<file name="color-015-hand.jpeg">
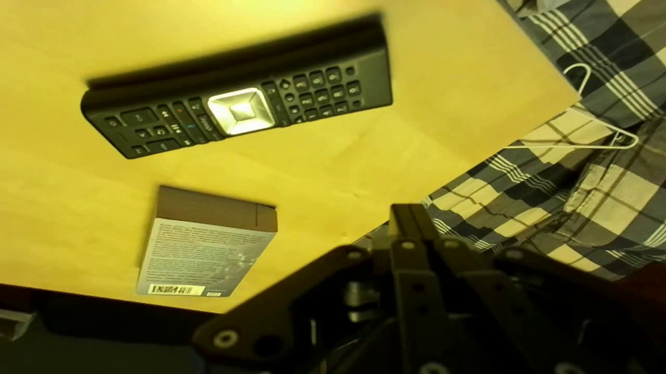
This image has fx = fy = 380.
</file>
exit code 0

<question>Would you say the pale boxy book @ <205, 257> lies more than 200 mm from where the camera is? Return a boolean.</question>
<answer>true</answer>
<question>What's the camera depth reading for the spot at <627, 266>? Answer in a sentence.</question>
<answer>The distance between the camera and the spot at <627, 266> comes out to 1289 mm.</answer>
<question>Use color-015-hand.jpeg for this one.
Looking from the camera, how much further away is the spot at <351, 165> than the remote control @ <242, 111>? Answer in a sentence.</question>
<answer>Relative to the remote control @ <242, 111>, the spot at <351, 165> is further back by 96 mm.</answer>
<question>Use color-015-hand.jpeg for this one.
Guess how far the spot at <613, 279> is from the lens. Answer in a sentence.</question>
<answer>From the lens, the spot at <613, 279> is about 1362 mm away.</answer>
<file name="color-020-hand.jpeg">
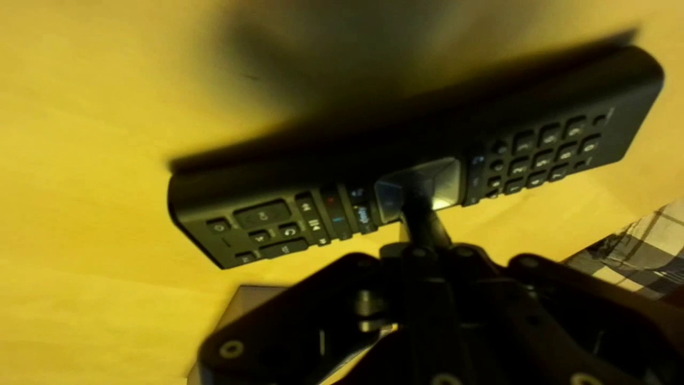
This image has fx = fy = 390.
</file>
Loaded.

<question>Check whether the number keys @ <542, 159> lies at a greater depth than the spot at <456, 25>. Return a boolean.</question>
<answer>true</answer>
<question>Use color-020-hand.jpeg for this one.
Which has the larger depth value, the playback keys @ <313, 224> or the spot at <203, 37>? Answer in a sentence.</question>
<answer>Comparing how far the playback keys @ <313, 224> and the spot at <203, 37> are from the camera, the farther is the playback keys @ <313, 224>.</answer>
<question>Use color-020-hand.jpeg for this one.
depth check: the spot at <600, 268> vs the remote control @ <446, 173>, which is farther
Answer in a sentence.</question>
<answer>Comparing the spot at <600, 268> with the remote control @ <446, 173>, the object at greater depth is the spot at <600, 268>.</answer>
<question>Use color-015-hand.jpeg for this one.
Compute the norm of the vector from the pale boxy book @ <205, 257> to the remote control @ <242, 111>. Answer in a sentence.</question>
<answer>The Euclidean distance from the pale boxy book @ <205, 257> to the remote control @ <242, 111> measures 192 mm.</answer>
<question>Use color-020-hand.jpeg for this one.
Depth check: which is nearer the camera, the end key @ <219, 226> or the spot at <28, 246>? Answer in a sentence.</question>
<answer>Between the end key @ <219, 226> and the spot at <28, 246>, the one more in the foreground is the end key @ <219, 226>.</answer>
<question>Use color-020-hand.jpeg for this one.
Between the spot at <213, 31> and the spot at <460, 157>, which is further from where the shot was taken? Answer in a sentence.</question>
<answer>Ranking the spot at <460, 157> and the spot at <213, 31> by depth, the farther comes out as the spot at <460, 157>.</answer>
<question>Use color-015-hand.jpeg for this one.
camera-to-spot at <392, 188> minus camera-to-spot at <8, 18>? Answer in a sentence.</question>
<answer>The depth offset of the spot at <392, 188> relative to the spot at <8, 18> is 162 mm.</answer>
